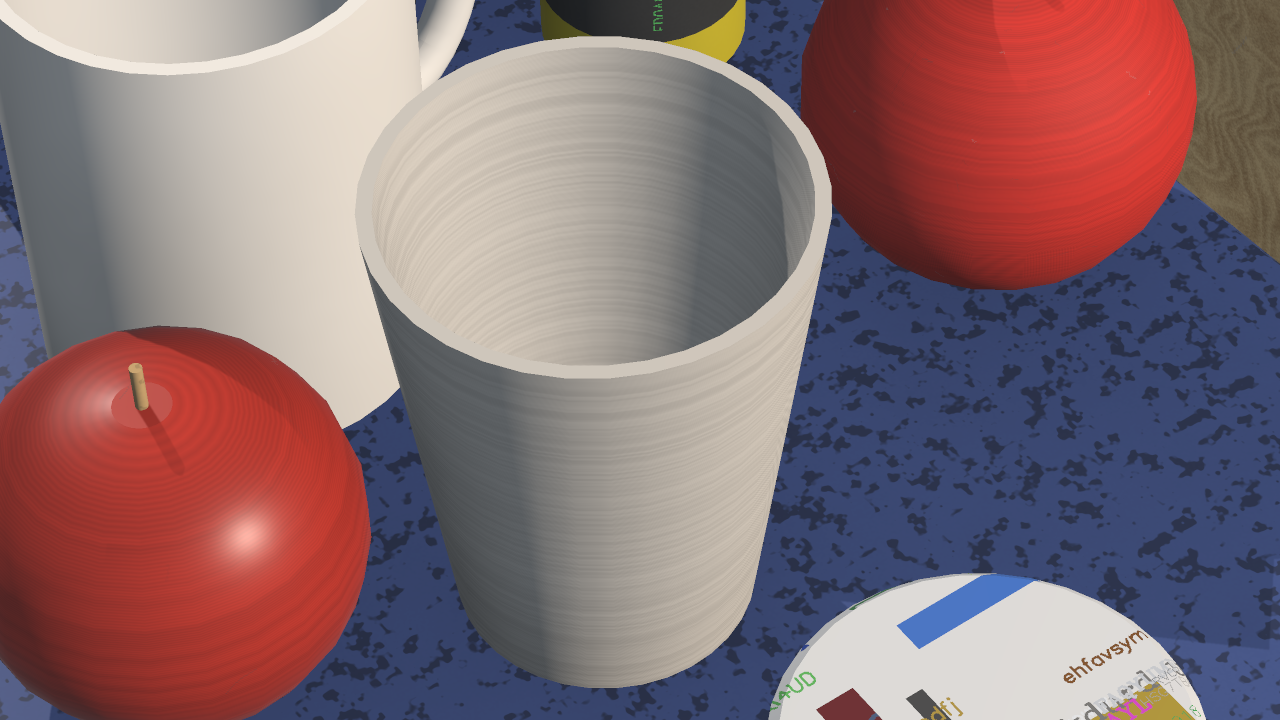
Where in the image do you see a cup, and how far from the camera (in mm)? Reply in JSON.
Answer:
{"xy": [604, 266], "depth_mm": 724}

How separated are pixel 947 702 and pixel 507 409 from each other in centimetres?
10.0

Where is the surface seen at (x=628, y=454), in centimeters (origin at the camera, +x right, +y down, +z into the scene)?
(-0.2, 1.7, 65.5)

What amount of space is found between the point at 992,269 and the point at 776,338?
11.8cm

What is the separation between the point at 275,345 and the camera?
74.0 centimetres

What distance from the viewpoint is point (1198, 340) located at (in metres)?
0.780

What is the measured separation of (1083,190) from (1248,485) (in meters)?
0.070

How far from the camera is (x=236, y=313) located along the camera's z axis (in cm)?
73.1

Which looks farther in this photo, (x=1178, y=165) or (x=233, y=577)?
(x=1178, y=165)

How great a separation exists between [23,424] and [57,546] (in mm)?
27

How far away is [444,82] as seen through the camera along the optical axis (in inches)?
26.92

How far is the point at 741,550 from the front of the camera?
27.74 inches

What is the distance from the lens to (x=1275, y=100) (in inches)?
39.58

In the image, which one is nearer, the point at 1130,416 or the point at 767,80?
the point at 1130,416

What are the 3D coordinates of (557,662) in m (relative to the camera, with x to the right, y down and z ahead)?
(-0.016, 0.058, 0.716)

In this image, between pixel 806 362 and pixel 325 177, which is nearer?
pixel 325 177

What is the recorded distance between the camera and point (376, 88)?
71.2cm

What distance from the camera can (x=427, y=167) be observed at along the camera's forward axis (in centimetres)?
68.8
